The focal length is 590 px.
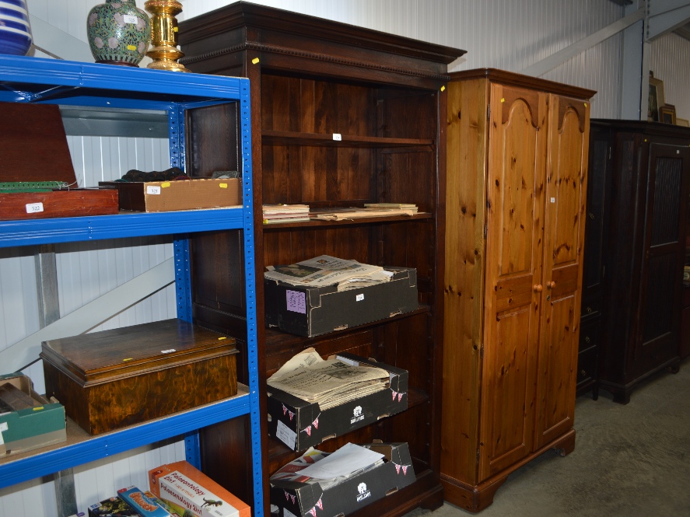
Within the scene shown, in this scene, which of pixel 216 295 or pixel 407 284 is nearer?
pixel 216 295

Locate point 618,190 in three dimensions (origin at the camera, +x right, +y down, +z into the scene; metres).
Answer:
(1.85, -0.46, 4.00)

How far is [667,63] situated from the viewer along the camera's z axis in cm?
617

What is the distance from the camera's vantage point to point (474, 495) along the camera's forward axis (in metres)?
2.71

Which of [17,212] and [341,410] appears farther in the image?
[341,410]

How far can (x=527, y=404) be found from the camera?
2.97 meters

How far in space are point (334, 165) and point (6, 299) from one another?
1387mm

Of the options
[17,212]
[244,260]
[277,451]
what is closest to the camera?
[17,212]

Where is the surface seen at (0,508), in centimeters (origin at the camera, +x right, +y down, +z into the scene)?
(-113, 82, 191)

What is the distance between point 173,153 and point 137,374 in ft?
2.84

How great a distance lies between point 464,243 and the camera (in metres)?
2.61

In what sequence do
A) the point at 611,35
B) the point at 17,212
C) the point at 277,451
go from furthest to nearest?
the point at 611,35, the point at 277,451, the point at 17,212

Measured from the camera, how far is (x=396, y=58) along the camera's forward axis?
2.27 m

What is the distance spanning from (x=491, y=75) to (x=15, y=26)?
5.83ft

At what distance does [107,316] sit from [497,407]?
5.85 ft

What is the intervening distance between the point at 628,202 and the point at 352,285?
2.63 meters

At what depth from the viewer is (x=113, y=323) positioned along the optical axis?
7.00 ft

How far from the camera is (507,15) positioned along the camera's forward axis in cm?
383

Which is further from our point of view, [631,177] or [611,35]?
[611,35]

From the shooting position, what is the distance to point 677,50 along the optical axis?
6.40 metres

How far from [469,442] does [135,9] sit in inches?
87.7

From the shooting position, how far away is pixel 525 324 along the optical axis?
287cm

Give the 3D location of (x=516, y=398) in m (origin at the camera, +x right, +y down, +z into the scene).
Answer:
(0.84, 0.69, 2.90)
